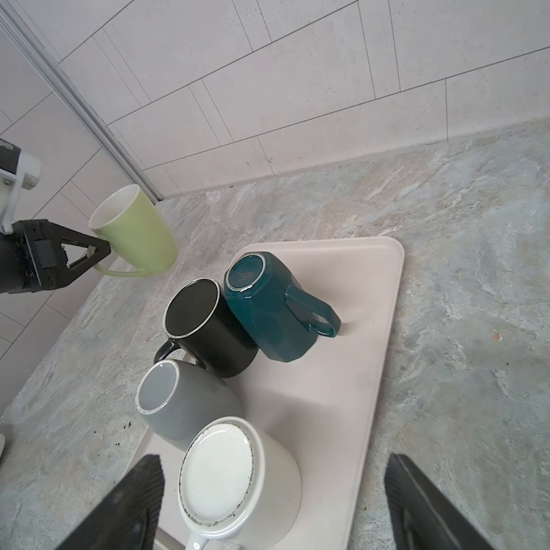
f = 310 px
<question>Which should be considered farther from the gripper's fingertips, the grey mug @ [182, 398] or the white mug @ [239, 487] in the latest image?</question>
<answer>the grey mug</answer>
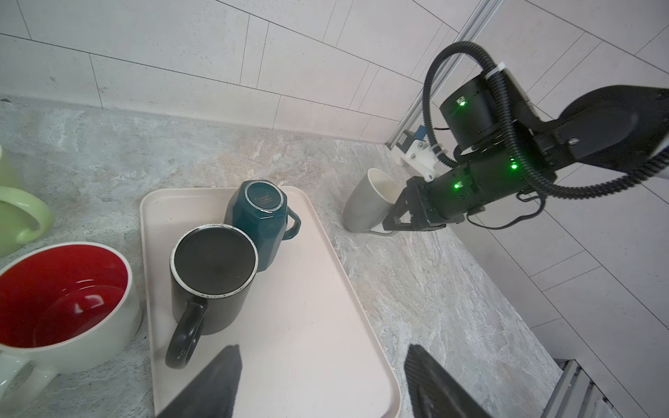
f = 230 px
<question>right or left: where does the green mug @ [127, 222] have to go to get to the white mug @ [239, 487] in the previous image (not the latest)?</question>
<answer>right</answer>
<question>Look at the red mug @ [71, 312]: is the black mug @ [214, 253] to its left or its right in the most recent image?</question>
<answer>right</answer>
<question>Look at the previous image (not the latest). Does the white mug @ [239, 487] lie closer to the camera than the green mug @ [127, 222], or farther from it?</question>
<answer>closer</answer>
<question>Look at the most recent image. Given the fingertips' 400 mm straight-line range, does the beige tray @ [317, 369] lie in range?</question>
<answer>yes</answer>
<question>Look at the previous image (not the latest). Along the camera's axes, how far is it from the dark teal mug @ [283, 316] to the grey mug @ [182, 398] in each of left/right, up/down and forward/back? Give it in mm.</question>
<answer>97 mm left, then 70 mm down, then 34 mm back</answer>
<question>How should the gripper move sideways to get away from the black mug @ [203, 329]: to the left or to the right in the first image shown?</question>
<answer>right</answer>
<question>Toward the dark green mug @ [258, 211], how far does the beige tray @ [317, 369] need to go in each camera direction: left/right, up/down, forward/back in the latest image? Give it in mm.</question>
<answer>65 mm left, then 185 mm up, then 31 mm back</answer>
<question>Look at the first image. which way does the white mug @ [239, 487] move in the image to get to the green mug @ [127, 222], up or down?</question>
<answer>up</answer>
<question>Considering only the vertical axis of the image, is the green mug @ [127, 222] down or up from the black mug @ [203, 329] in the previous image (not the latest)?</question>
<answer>up</answer>
